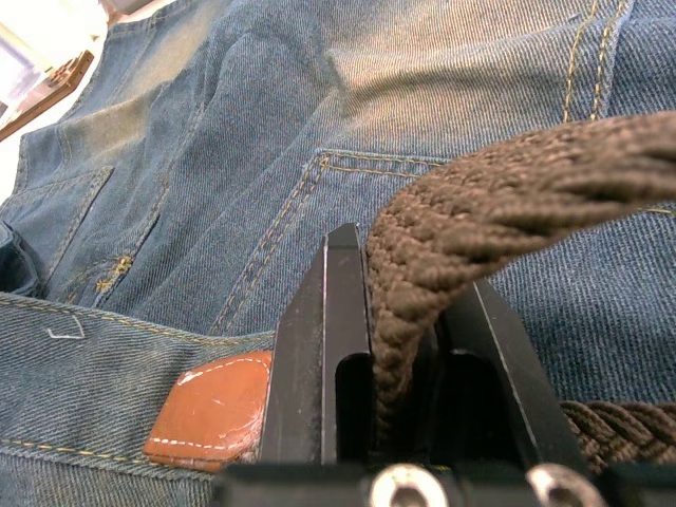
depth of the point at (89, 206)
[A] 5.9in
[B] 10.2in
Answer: [B] 10.2in
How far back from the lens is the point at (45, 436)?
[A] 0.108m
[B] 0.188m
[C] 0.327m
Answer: [A] 0.108m
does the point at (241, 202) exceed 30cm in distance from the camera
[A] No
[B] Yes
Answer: [A] No
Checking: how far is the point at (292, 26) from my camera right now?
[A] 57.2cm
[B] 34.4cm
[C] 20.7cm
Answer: [C] 20.7cm
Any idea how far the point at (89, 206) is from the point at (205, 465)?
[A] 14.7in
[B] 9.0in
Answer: [B] 9.0in
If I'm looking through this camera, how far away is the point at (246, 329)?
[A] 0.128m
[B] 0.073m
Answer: [A] 0.128m
